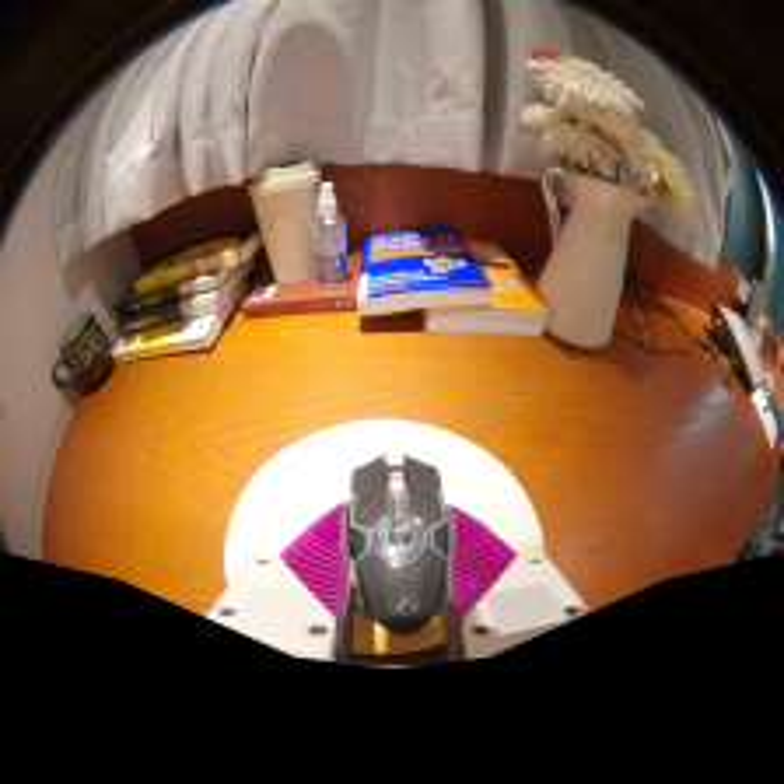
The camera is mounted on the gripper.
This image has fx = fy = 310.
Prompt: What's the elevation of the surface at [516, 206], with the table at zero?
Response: 11.3cm

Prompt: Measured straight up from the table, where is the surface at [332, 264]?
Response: 5.9cm

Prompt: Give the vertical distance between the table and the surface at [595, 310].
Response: 5.6cm

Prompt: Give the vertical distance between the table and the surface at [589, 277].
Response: 9.3cm

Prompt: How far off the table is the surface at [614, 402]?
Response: 0.0cm

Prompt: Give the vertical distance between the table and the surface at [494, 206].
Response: 10.7cm

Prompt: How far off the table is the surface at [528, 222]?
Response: 8.8cm

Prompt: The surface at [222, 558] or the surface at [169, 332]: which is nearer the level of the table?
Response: the surface at [222, 558]

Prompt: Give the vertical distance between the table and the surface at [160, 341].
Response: 2.2cm

